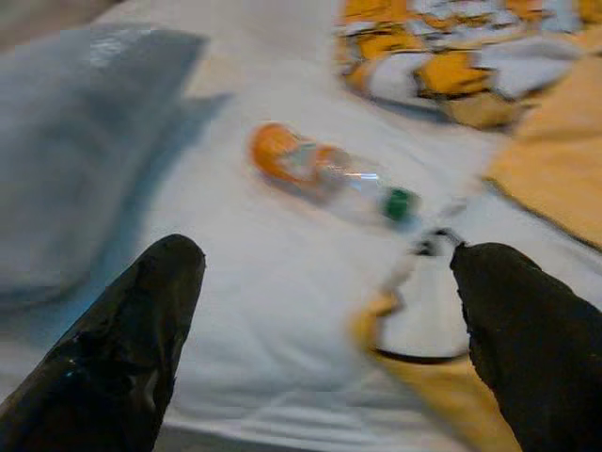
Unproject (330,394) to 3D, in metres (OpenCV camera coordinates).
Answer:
(0.028, 0.139, 0.321)

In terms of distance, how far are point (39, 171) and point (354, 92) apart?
398 millimetres

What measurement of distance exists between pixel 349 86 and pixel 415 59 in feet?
0.354

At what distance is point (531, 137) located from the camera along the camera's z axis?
0.375m

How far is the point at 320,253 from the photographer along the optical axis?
0.358m

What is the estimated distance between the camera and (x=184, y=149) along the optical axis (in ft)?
1.669

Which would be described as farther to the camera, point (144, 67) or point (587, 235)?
point (144, 67)

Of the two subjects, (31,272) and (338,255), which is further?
(338,255)

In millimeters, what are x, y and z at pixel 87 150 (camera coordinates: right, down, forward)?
(-186, -67, 344)

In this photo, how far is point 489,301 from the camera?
8.5 centimetres

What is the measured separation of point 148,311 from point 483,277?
72 millimetres

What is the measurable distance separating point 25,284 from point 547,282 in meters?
0.306

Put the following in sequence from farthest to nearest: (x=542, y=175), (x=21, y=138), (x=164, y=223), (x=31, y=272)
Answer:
(x=164, y=223)
(x=542, y=175)
(x=21, y=138)
(x=31, y=272)

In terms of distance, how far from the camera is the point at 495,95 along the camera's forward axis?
40.6cm

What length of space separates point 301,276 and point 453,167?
0.199 meters

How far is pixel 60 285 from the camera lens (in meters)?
0.277

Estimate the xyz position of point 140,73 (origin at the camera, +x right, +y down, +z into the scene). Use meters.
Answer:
(-0.174, -0.169, 0.430)

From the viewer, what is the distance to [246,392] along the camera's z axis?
330 mm

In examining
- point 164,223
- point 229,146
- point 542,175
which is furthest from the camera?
point 229,146

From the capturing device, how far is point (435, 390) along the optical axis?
28.3cm

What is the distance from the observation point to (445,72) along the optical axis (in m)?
0.438

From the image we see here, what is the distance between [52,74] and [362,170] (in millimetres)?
302

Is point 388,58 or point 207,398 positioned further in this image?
point 388,58
